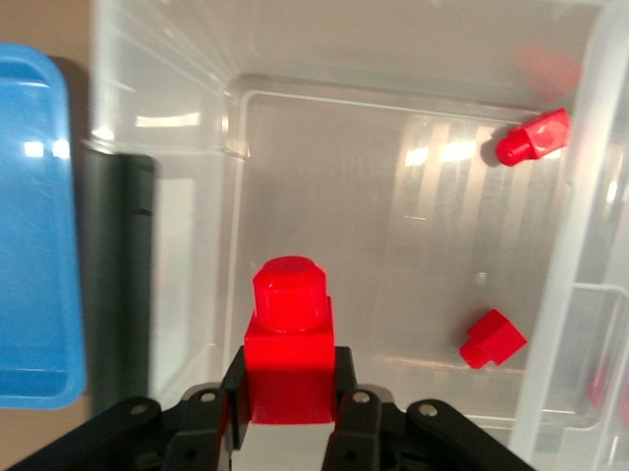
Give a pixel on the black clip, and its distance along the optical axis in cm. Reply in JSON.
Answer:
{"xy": [117, 275], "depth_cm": 19.5}

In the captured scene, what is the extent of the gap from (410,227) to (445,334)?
119 millimetres

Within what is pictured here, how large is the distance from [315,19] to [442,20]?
73mm

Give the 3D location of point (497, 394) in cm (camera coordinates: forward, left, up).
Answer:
(40.4, -19.2, -16.6)

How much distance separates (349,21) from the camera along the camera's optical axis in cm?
22.2

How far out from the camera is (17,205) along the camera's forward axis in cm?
36.1

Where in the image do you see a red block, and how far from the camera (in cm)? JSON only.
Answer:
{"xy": [289, 339], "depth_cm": 13.2}

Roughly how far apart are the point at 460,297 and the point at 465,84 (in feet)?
0.661

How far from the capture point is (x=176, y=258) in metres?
0.279

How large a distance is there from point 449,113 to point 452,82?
0.047 metres

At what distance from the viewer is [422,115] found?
346mm

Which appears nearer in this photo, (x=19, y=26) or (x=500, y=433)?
(x=19, y=26)

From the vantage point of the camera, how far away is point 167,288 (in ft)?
0.880

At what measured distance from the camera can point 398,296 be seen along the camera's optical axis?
0.382 metres

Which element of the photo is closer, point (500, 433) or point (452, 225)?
point (452, 225)

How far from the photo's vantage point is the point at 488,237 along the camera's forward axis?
1.218ft

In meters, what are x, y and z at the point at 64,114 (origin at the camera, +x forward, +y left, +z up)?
(0.315, 0.212, 0.105)

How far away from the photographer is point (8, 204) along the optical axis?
0.361m
